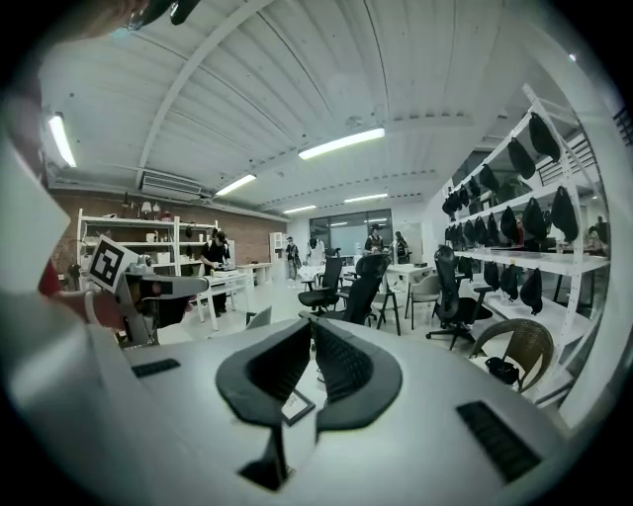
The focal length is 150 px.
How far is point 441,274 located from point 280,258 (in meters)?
4.687

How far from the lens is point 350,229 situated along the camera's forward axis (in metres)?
4.688

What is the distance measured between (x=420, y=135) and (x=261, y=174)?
2951mm

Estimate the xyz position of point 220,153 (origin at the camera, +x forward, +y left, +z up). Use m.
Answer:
(2.053, 1.650, 1.611)

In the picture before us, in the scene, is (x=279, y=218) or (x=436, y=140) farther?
(x=279, y=218)

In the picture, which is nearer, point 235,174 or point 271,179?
point 235,174

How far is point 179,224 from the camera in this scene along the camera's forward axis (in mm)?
2493

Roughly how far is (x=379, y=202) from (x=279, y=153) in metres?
3.354

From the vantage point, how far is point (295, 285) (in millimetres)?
4793

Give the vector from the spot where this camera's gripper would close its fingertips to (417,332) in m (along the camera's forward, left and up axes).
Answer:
(1.488, -1.367, -1.091)

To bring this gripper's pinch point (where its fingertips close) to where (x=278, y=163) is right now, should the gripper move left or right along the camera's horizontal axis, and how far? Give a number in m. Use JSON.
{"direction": "left", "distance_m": 0.665}

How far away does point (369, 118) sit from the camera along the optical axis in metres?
1.580

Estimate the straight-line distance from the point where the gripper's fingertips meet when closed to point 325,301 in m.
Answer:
2.048

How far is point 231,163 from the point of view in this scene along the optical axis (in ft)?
7.914

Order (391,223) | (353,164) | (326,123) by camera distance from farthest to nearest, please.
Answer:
(391,223)
(353,164)
(326,123)

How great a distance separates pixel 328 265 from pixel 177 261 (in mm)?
3097

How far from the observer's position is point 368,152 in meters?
2.392

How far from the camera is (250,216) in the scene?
493.5 cm

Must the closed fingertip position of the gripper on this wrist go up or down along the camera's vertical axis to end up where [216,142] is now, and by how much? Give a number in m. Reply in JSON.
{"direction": "up", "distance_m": 1.675}

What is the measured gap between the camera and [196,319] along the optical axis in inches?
82.49

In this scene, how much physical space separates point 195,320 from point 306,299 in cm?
207.2

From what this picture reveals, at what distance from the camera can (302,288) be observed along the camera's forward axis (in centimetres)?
441.1

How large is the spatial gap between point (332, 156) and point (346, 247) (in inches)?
112.91

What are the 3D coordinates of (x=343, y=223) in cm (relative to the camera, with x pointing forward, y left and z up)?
(471.2, -89.8, 74.9)

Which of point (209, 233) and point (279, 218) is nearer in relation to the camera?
point (209, 233)

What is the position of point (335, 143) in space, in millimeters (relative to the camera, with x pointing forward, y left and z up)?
(1702, -259, 1346)

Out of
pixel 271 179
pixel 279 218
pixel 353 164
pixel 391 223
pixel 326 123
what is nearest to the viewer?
pixel 326 123
